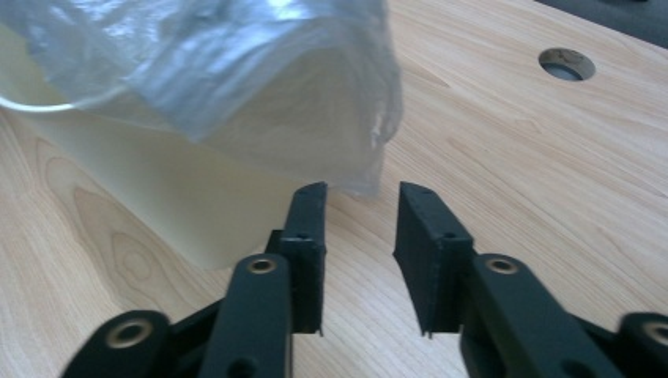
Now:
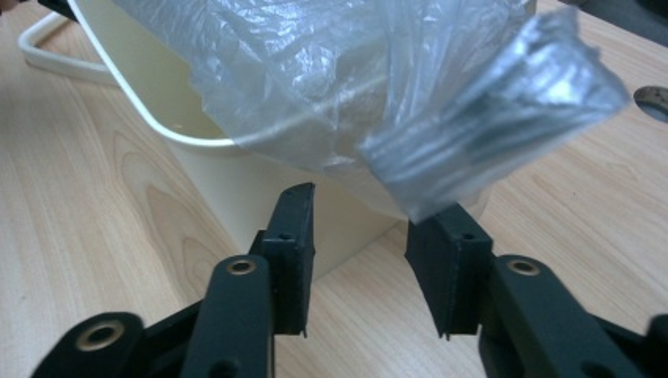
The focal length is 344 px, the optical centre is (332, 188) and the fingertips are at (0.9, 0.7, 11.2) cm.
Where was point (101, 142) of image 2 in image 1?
[23, 150]
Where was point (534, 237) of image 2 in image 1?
[449, 193]
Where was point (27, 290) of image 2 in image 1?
out of view
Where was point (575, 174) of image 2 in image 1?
[486, 132]
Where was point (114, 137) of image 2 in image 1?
[36, 145]
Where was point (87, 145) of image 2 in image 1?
[7, 155]
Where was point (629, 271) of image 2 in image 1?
[534, 214]
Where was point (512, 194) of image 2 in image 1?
[429, 157]
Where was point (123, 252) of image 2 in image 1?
[50, 254]
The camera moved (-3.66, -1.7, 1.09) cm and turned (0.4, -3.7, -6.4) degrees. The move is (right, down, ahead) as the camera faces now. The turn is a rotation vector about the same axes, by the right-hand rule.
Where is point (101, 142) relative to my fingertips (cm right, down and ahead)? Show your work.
Match in image 1: (23, 150)
Lens distortion: small
Corrected for the turn = (23, 150) rotated by (-0.4, 3.7, 6.4) degrees = (67, 123)
Parallax in x = 67 - 101 = -34 px
Pixels from centre = 67 - 332 = -265 px
Depth = (focal length × move right - pixels from centre × move ahead) / parallax = (344 × (-3.66) - (-265) × 1.09) / (-34) = (-1259.04 - (-288.85)) / (-34) = -970.19 / (-34) = 28.5 cm
Right of the camera ≈ -19.4 cm
Down from the camera ≈ -3.9 cm
From the fingertips = (right, down, depth) - fingertips = (-19.4, -3.9, 28.5) - (0.9, 0.7, 11.2) = (-20.3, -4.6, 17.3) cm
Is that point where the fingertips would close? no
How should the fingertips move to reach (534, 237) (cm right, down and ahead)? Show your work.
Match in image 1: (449, 193)
Lens distortion: small
Corrected for the turn = (449, 193) rotated by (-0.4, 3.7, 6.4) degrees = (473, 210)
Parallax in x = 473 - 534 = -61 px
Pixels from centre = 473 - 332 = 141 px
Depth = (focal length × move right - pixels from centre × move ahead) / parallax = (344 × (-3.66) - 141 × 1.09) / (-61) = (-1259.04 - 153.69) / (-61) = -1412.73 / (-61) = 23.2 cm
Right of the camera = (x - centre x) × depth / focal length = (534 - 332) × 23.2 / 344 = 13.6 cm
Down from the camera = (y - centre y) × depth / focal length = (237 - 188) × 23.2 / 344 = 3.3 cm
From the fingertips = (right, down, depth) - fingertips = (13.6, 3.3, 23.2) - (0.9, 0.7, 11.2) = (12.7, 2.6, 12.0) cm
Is that point where the fingertips would close? no
